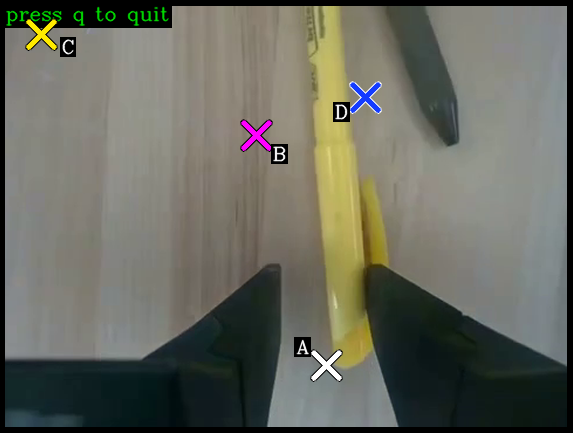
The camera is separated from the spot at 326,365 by 10.5 centimeters.
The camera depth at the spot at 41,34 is 9.5 centimeters.
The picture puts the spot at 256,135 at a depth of 10.0 centimeters.
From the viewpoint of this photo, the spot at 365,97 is 10.1 centimeters away.
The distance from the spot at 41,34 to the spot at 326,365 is 11.4 centimeters.
